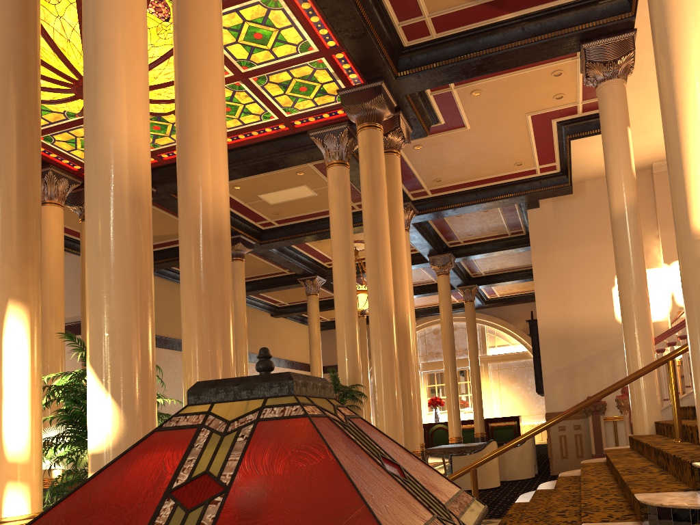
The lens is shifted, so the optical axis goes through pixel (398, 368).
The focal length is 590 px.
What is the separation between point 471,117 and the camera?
31.8 ft

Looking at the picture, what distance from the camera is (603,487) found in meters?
4.83

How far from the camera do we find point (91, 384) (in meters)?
3.16

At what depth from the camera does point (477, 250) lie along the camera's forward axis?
16520mm

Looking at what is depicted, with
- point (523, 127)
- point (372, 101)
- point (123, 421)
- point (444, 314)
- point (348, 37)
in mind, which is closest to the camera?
point (123, 421)

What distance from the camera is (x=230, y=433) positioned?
1.37ft

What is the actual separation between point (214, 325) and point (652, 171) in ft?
37.3

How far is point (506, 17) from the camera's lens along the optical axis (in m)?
7.34

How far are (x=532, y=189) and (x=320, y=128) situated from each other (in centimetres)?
520

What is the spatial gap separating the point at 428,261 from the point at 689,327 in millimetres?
13941

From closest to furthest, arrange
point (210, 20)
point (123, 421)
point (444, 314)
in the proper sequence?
point (123, 421) < point (210, 20) < point (444, 314)

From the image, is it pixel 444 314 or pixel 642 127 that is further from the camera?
pixel 444 314

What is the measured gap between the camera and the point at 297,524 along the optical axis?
343 mm

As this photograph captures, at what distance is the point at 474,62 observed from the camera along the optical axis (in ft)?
25.4

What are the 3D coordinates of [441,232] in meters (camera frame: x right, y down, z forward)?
(1.11, -3.51, 15.32)

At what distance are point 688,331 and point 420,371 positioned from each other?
2206 centimetres

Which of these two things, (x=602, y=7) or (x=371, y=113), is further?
(x=371, y=113)

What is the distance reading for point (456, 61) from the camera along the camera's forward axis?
7.73 metres

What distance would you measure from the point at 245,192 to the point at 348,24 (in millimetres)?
5674

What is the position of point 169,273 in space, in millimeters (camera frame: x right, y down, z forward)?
(-6373, -2641, 16592)

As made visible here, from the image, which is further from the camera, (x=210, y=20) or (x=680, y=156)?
(x=210, y=20)

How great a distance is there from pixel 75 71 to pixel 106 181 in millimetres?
4795

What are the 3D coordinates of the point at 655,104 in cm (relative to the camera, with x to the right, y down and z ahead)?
(430, -444, 1001)
